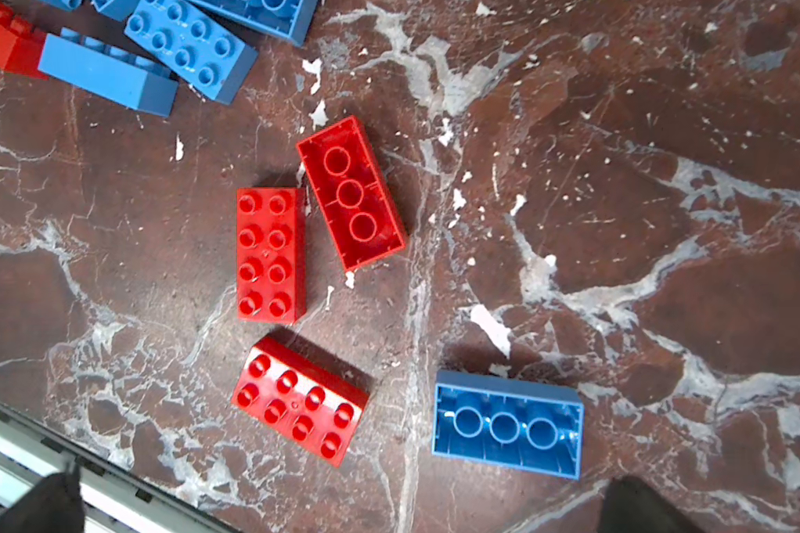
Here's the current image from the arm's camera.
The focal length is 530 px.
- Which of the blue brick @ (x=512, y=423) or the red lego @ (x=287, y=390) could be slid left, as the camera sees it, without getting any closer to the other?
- The red lego.
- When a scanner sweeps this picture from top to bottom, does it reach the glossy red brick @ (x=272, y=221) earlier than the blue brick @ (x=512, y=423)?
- Yes.
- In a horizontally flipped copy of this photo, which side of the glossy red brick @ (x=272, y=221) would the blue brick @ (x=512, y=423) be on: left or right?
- Left.
